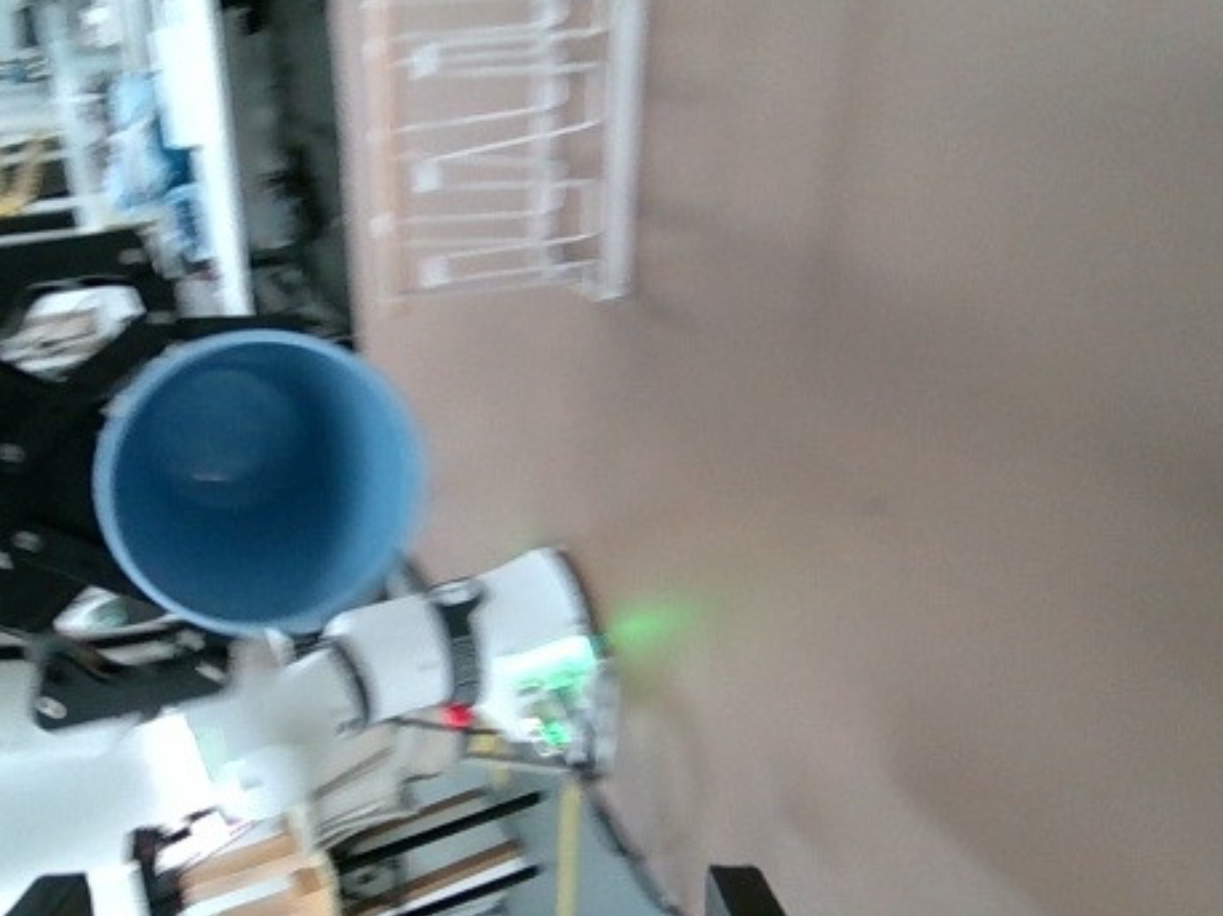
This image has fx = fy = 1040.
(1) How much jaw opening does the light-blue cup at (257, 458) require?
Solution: around 0.071 m
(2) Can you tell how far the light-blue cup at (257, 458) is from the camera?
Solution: around 0.258 m
